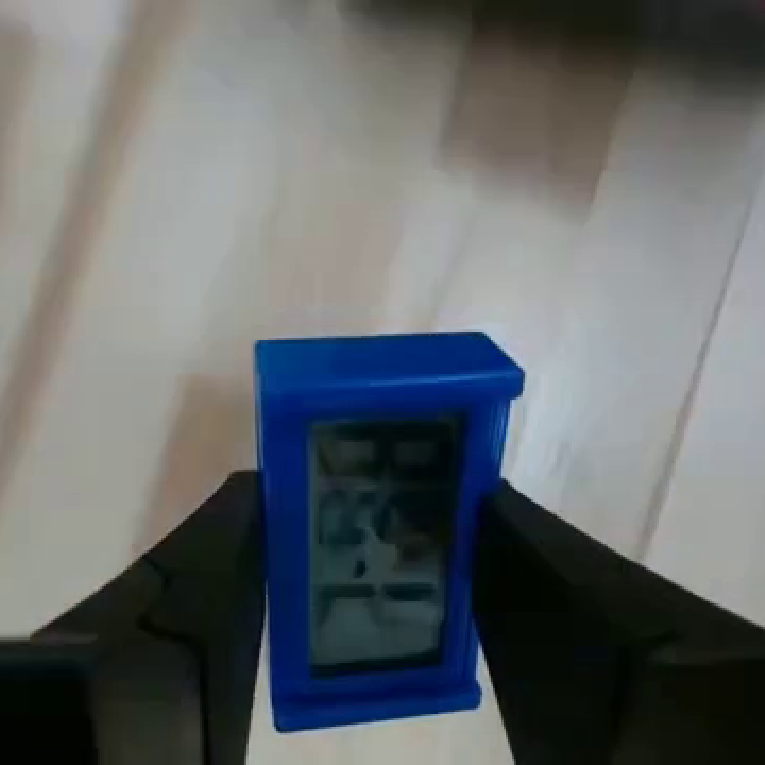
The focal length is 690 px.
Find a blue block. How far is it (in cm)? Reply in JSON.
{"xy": [379, 406], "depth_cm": 8.6}
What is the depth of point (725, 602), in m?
0.185
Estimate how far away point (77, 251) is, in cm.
17.3
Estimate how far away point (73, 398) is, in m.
0.173
